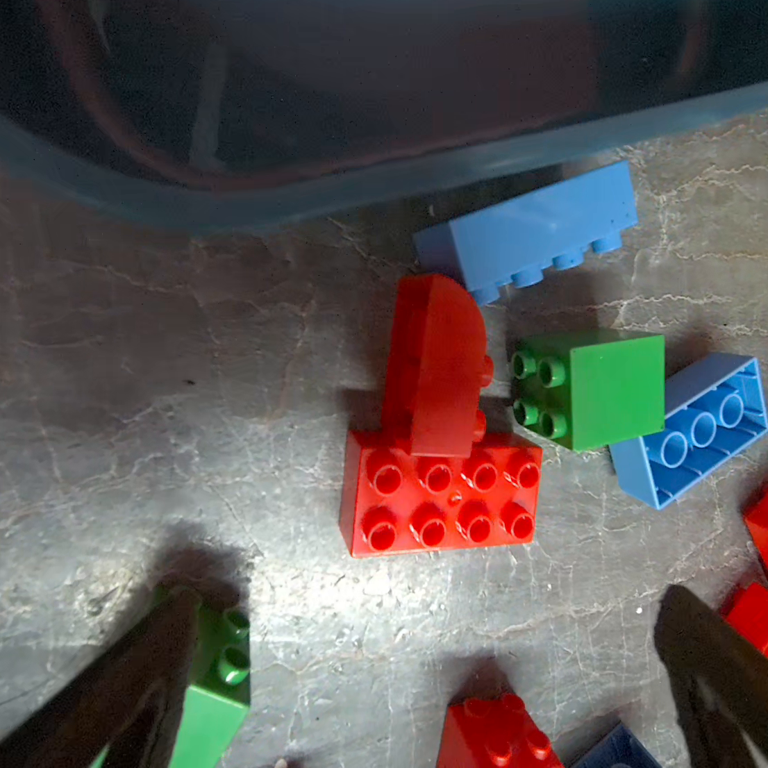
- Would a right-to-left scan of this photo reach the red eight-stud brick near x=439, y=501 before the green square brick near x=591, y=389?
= no
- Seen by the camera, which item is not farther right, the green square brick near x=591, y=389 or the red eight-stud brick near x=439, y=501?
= the red eight-stud brick
